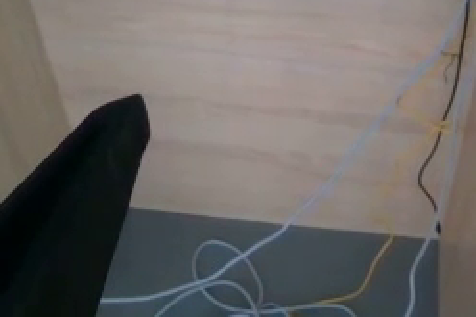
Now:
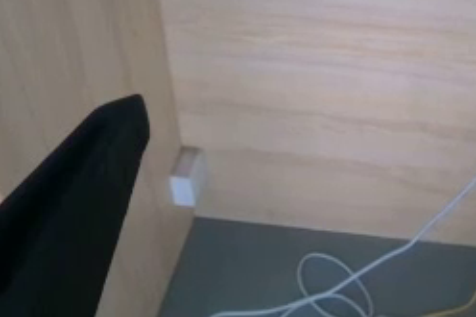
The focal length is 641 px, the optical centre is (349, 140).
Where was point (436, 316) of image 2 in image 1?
[326, 302]
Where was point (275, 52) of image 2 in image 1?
[146, 38]
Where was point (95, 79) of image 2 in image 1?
out of view
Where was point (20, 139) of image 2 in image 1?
out of view
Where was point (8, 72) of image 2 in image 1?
out of view
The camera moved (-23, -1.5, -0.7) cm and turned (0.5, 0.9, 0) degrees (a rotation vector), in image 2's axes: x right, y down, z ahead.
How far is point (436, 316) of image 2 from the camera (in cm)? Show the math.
In image 1: (326, 302)
Lens distortion: small
Corrected for the turn = (326, 302) rotated by (-0.5, -0.9, 0) degrees = (316, 308)
Parallax in x = 316 − 436 = -120 px
Pixels from centre = 316 − 349 = -33 px
Depth = (focal length × move right − pixels from centre × move ahead) ÷ parallax = (641 × (-23) − (-33) × (-0.7)) ÷ (-120) = (-14743 − 23.1) ÷ (-120) = -14766.1 ÷ (-120) = 123.1 cm
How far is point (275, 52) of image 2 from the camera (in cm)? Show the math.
In image 1: (146, 38)
Lens distortion: small
Corrected for the turn = (146, 38) rotated by (-0.5, -0.9, 0) degrees = (135, 43)
Parallax in x = 135 − 275 = -140 px
Pixels from centre = 135 − 349 = -214 px
Depth = (focal length × move right − pixels from centre × move ahead) ÷ parallax = (641 × (-23) − (-214) × (-0.7)) ÷ (-140) = (-14743 − 149.8) ÷ (-140) = -14892.8 ÷ (-140) = 106.4 cm
